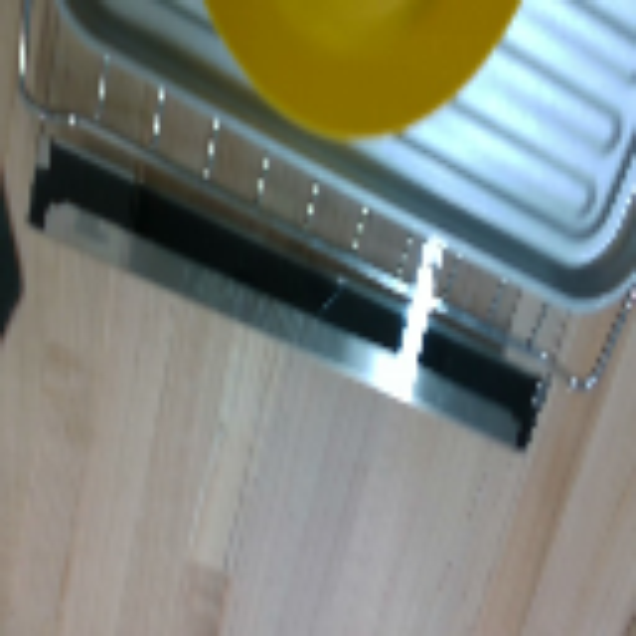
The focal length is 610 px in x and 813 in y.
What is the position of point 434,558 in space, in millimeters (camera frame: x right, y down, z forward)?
(72, 113, 384)

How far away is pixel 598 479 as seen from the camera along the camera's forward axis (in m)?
0.366

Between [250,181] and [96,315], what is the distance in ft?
0.338

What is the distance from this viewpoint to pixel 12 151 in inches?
11.38

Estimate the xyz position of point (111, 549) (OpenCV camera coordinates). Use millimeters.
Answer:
(-124, 104, 369)

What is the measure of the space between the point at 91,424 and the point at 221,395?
0.072 m

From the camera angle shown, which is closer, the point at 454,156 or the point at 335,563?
the point at 454,156

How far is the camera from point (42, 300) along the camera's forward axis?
1.053ft

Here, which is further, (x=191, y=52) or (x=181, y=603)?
(x=181, y=603)

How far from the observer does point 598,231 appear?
0.269 metres

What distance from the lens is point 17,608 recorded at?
37.5 cm

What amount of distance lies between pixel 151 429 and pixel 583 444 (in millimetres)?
250

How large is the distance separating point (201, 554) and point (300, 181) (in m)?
0.186

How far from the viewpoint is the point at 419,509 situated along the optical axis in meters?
0.375

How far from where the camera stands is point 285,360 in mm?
343

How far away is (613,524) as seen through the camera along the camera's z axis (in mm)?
371

